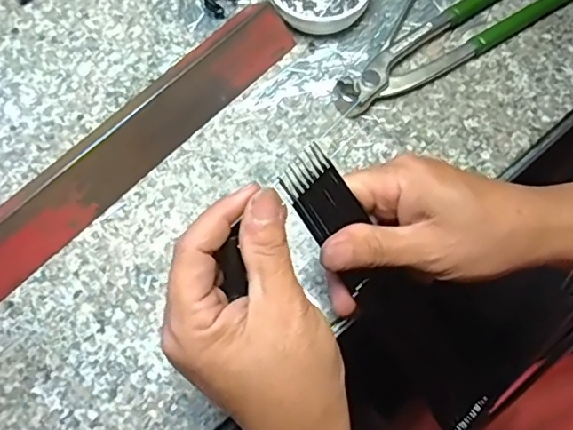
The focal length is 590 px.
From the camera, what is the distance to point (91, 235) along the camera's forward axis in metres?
0.368

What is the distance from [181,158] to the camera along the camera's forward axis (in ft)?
1.261

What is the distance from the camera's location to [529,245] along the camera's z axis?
0.284 meters

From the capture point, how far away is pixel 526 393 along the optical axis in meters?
0.371

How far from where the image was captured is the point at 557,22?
414 mm

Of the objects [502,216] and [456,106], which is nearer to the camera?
[502,216]

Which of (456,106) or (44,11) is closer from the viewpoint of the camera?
(456,106)

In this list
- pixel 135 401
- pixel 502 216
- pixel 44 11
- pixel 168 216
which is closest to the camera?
pixel 502 216

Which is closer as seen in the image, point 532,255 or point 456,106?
point 532,255

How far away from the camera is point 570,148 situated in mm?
781

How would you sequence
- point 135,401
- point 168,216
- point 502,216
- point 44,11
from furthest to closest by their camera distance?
point 44,11, point 168,216, point 135,401, point 502,216

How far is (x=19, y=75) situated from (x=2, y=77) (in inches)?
0.49

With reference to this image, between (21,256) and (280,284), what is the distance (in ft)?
0.605

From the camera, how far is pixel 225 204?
0.855 feet

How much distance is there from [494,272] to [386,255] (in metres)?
0.054

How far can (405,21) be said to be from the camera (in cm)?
41.7

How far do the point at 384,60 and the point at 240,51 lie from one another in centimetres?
9.9

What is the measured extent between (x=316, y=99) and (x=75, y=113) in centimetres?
16.4

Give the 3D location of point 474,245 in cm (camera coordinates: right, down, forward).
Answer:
(9.1, 1.4, 28.0)

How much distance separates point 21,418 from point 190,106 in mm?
207

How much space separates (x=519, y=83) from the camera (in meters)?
0.395

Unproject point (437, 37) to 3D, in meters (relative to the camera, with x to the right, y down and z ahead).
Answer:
(0.109, -0.128, 0.407)

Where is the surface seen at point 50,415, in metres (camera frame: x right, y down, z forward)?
(-0.128, 0.108, 0.332)
